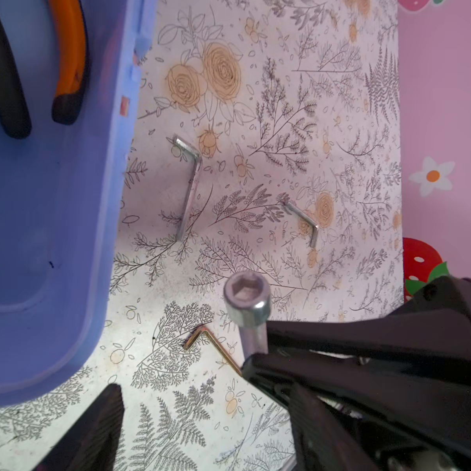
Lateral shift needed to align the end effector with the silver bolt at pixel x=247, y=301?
Right: 13 millimeters
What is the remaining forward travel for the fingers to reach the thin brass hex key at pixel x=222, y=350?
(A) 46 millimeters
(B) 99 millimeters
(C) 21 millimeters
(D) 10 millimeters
(B)
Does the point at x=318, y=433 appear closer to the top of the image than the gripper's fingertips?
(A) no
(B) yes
(A)
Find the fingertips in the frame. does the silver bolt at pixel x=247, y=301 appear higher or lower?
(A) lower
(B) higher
(B)
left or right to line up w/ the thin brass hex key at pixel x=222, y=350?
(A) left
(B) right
(B)
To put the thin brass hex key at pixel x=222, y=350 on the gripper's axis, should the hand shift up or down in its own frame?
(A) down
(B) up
(A)
